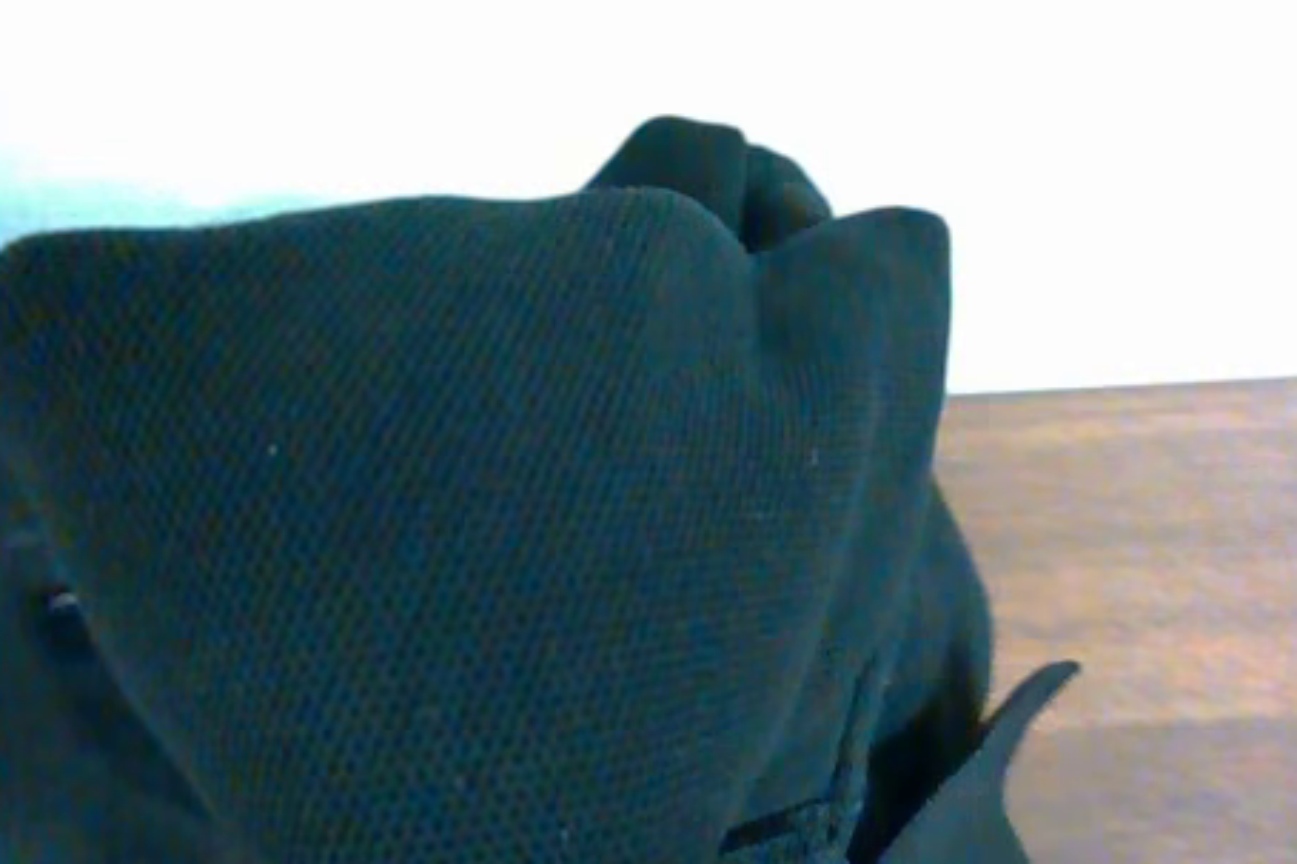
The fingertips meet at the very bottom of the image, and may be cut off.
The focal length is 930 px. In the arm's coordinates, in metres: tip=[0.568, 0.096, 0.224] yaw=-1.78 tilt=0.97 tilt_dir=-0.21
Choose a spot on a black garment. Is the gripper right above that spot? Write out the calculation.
Black garment: pixel (443, 571)
Where the gripper would land: (548, 842)
Gap right in the picture ≈ -0.008 m
Gap up in the picture ≈ 0.013 m
Picture right, in the arm's axes = (cos(yaw), sin(yaw)) = (cos(-1.78), sin(-1.78)) = (-0.208, -0.978)
Picture up, in the arm's axes = (-sin(yaw), cos(yaw)) = (0.978, -0.208)
Move = gap right * picture right + gap up * picture up = -0.008 * (-0.208, -0.978) + 0.013 * (0.978, -0.208) = (0.014, 0.005) m
Target = tip + move = (0.568, 0.096) + (0.014, 0.005) = (0.582, 0.101) m
Length of the move = sqrt(0.014^2 + 0.005^2) = 0.015 m
Lined up (within 0.02 m)? 0.015 < 0.02, so yes
